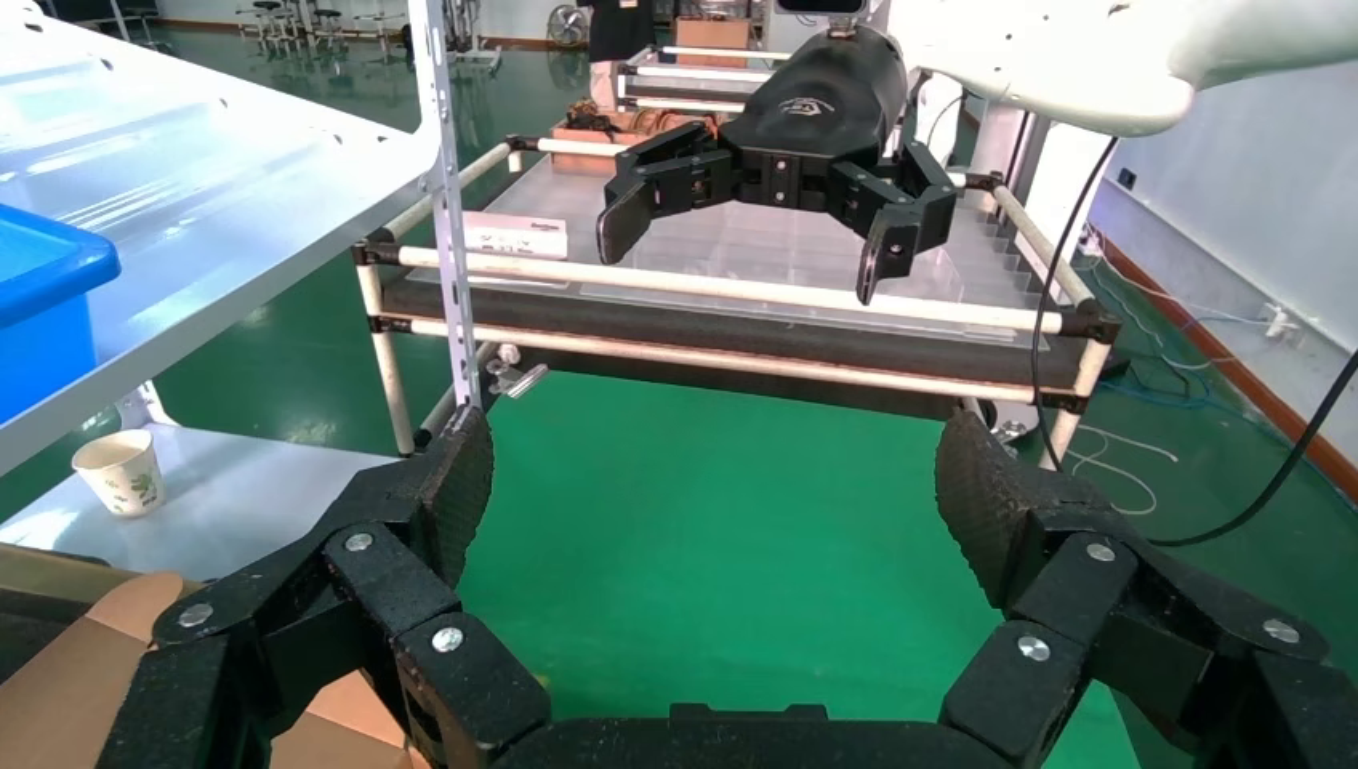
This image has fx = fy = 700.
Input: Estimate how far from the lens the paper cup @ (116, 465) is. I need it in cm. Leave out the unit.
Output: 72.1
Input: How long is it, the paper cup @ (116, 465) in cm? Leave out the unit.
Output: 9.1
